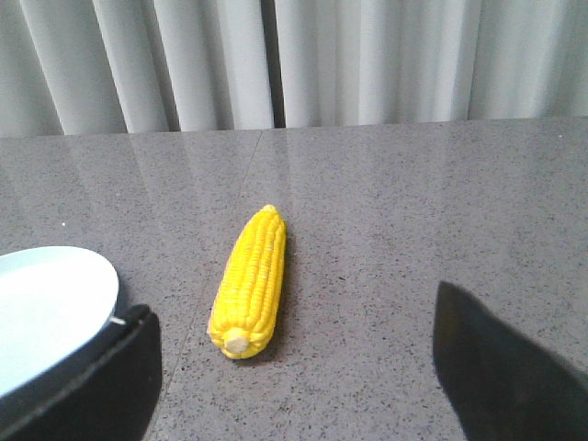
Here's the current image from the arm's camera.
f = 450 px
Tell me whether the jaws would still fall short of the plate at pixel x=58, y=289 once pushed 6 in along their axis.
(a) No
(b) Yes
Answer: b
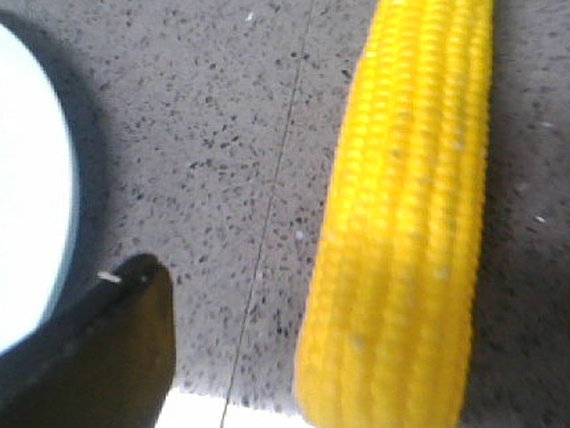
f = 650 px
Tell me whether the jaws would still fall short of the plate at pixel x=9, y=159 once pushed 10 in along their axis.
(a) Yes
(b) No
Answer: b
